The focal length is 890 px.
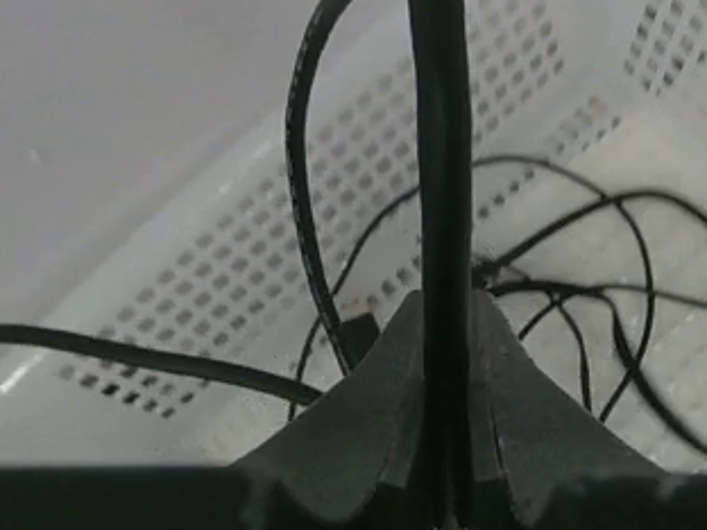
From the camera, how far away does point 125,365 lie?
39.1 centimetres

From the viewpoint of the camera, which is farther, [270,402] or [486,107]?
[270,402]

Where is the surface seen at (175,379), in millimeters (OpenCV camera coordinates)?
(-84, 53, 418)

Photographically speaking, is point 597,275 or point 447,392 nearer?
point 447,392

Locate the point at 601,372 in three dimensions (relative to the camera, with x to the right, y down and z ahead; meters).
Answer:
(0.112, 0.051, 0.401)

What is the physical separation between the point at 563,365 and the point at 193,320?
169 millimetres

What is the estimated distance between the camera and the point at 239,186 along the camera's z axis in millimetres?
350

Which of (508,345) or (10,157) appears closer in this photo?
(508,345)

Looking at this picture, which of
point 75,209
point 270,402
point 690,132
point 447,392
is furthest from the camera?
point 270,402

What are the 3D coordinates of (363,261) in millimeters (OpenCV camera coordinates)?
(2, -1, 432)

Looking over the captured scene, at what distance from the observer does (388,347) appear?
0.375 ft

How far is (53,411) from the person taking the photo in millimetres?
375

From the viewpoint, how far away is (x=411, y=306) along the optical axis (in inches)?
5.18

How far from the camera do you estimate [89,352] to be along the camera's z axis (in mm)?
362

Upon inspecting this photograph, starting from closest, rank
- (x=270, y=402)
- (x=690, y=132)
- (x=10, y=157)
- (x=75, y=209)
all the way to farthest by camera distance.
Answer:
(x=10, y=157), (x=75, y=209), (x=690, y=132), (x=270, y=402)

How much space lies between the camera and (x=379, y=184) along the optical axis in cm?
40.4

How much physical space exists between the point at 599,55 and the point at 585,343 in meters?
0.144

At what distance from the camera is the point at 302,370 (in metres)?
0.443

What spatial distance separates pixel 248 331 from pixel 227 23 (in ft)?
0.503

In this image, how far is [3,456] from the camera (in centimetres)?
36.4

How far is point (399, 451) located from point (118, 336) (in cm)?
30.5

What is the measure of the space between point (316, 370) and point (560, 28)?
203mm

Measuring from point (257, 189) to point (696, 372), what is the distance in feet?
0.700
